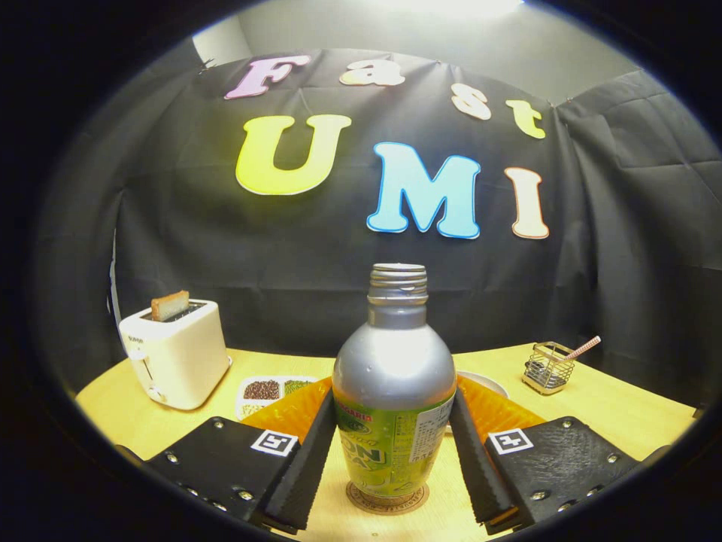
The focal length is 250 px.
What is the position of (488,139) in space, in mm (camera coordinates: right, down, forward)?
(396, -506, 622)

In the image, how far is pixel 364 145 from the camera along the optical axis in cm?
57.4

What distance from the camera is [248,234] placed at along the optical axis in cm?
54.7

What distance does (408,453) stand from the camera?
0.088 metres

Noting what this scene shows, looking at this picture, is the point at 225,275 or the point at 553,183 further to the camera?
the point at 553,183

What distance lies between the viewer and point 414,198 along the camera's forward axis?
0.592 metres

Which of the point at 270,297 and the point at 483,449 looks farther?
the point at 270,297

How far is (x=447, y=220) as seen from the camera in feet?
1.982

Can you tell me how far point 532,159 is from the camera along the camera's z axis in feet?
2.125

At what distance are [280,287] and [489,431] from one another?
54.9 centimetres

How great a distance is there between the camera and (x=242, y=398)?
11.80 inches

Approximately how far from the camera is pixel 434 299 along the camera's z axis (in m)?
0.605

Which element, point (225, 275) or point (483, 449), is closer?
point (483, 449)

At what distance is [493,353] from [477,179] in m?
0.562

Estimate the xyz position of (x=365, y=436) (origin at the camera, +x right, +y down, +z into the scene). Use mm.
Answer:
(-1, 89, 91)

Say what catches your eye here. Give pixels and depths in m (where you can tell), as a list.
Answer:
- silver bottle (393, 369): 0.091 m
- cup (489, 382)
- wire basket (547, 367)
- round cork coaster (387, 503)
- white toaster (174, 352)
- wooden table (605, 410)

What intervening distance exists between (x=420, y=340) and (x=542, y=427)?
6.9 cm

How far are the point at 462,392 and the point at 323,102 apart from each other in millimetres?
802
